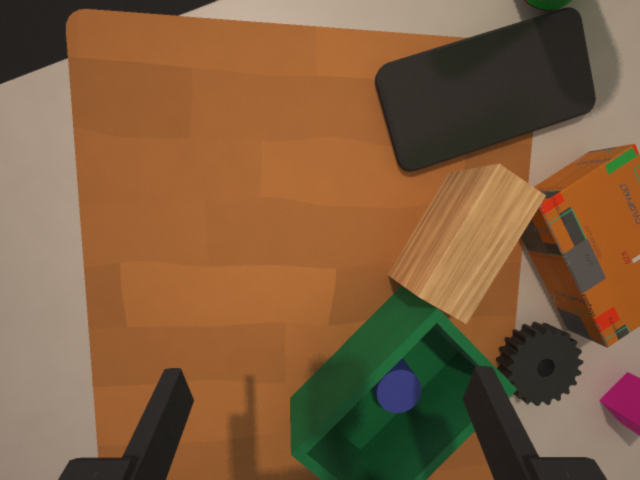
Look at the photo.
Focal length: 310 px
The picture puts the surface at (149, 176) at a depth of 19 centimetres.
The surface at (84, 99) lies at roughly 19 centimetres from the camera.
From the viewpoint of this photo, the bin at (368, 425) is 23 centimetres away.
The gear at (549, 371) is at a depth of 23 centimetres.
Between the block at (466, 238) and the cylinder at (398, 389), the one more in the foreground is the block.
